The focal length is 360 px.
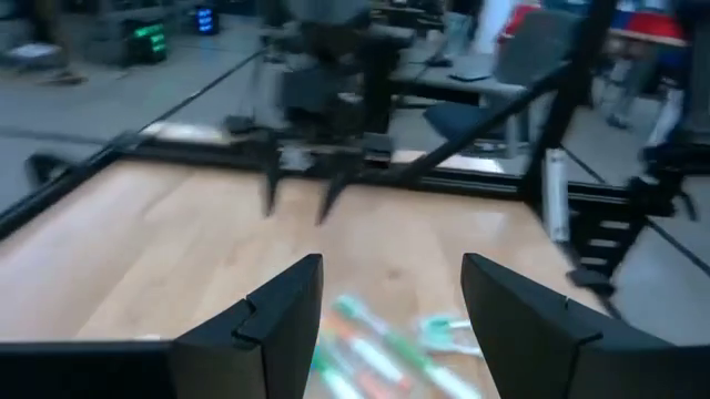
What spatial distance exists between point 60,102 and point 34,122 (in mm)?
463

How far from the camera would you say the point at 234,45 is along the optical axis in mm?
5271

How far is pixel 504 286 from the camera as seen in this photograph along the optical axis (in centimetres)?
8.2

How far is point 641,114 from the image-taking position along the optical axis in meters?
4.346

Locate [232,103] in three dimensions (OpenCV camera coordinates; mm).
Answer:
(-1182, -940, 3373)

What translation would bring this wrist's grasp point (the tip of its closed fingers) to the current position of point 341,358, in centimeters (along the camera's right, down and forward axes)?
(-2.6, 12.7, 22.7)

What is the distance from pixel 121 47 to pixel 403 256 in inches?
184.47

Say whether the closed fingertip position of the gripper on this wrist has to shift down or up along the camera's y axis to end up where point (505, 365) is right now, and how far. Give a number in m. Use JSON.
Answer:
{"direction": "down", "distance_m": 0.018}

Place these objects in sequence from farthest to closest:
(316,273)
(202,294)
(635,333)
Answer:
(202,294), (316,273), (635,333)

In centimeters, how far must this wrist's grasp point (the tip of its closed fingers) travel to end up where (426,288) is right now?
33.8

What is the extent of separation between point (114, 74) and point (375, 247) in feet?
14.217

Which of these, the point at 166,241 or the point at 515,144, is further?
the point at 515,144

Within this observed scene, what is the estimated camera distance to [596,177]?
289.0 cm

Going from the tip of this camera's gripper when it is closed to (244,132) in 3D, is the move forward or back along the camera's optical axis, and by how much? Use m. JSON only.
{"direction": "forward", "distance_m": 0.257}

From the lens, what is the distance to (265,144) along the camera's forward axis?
0.365 metres

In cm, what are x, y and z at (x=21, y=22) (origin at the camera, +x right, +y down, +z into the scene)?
(-333.6, -179.3, 354.3)

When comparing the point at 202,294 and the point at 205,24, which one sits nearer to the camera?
the point at 202,294

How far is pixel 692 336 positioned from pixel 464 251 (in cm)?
176.3

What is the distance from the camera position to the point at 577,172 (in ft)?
9.690

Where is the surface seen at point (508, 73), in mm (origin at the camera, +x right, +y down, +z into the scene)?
(801, -691, 1902)

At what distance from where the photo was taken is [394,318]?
385mm

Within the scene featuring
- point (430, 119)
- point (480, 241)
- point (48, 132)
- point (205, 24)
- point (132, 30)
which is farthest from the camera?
point (205, 24)

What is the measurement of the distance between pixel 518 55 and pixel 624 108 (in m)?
3.090

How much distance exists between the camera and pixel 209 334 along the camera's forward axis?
0.061m

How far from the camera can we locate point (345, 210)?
1.821ft

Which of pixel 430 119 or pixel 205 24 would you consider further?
pixel 205 24

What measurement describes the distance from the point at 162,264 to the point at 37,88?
154.41 inches
